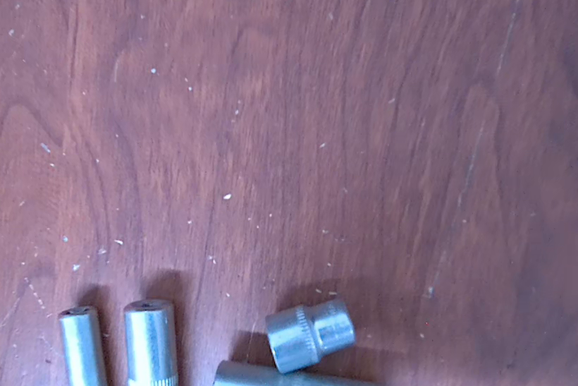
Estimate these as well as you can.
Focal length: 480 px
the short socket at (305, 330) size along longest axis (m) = 0.022
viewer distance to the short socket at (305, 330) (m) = 0.126
